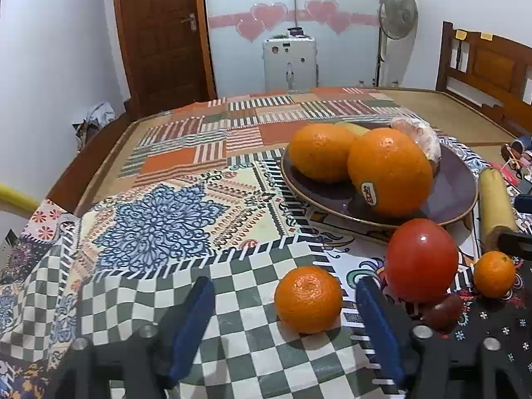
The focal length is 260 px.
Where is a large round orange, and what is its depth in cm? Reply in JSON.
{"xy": [307, 296], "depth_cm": 12.3}
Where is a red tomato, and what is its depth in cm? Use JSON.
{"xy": [422, 254], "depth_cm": 12.0}
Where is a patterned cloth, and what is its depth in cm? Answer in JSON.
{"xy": [199, 199], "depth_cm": 24.4}
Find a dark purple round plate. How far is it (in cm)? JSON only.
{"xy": [452, 199], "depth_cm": 19.3}
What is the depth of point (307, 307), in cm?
12.1
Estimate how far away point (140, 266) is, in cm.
18.2
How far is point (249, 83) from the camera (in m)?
1.885
